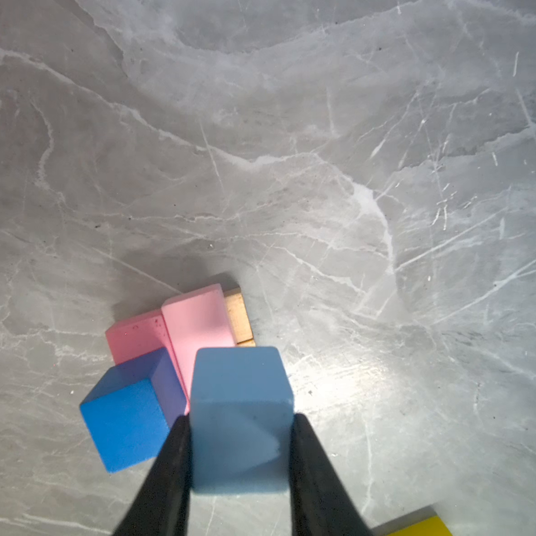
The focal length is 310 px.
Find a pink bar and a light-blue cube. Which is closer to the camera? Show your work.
Pink bar: pixel (196, 312), depth ≈ 14.7 cm
Light-blue cube: pixel (241, 401), depth ≈ 8.6 cm
Comparison: 8.6 < 14.7
Closer: light-blue cube
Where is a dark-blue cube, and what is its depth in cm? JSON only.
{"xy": [132, 406], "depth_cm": 11.9}
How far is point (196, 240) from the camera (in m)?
0.172
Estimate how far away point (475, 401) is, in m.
0.188
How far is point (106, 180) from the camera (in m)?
0.167
